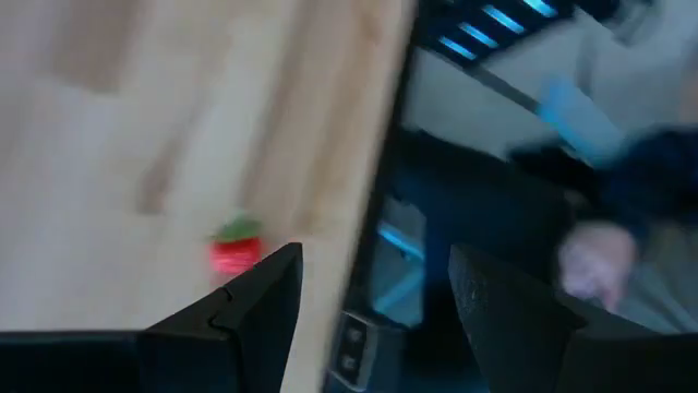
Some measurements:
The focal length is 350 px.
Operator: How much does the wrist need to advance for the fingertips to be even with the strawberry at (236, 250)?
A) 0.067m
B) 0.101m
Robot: B
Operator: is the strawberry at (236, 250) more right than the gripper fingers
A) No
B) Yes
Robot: A
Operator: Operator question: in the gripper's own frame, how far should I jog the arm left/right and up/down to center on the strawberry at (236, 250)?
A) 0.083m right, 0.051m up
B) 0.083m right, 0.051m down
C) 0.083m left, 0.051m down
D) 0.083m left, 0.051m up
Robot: C
